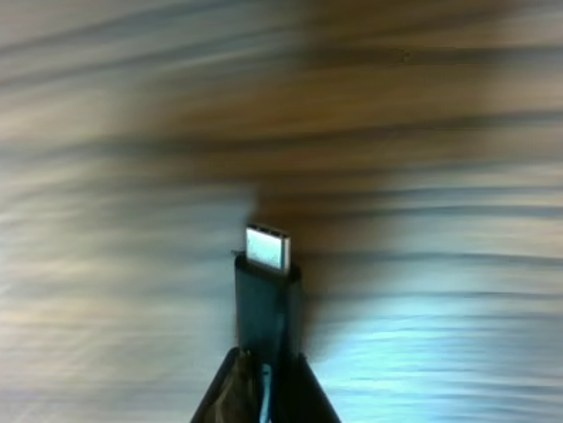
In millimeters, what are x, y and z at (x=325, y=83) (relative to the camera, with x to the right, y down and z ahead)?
(6, -19, 67)

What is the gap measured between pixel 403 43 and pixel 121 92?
43mm

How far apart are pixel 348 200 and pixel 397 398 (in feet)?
0.17

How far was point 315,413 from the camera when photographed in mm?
66

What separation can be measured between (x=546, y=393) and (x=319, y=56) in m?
0.09

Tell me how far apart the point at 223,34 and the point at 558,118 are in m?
0.05

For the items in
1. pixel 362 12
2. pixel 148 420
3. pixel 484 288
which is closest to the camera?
pixel 362 12

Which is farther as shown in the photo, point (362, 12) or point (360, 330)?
point (360, 330)

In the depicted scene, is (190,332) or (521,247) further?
(190,332)

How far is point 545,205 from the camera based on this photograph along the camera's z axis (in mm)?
74

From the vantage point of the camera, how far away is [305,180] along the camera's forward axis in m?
0.08

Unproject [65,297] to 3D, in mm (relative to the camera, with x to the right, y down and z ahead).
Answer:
(-46, 18, 99)

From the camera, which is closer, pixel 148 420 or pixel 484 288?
pixel 484 288

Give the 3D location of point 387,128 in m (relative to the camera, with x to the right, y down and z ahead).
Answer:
(0.016, -0.013, 0.070)

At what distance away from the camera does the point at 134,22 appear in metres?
0.07

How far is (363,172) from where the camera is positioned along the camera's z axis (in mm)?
74

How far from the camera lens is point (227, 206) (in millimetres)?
81

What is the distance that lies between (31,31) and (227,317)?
2.45 inches

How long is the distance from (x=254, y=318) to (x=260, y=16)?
54 millimetres

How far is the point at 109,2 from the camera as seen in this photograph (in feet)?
0.21

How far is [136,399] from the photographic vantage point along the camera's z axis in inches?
4.57

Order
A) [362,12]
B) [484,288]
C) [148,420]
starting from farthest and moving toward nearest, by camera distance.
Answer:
[148,420]
[484,288]
[362,12]

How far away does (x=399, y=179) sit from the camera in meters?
0.07
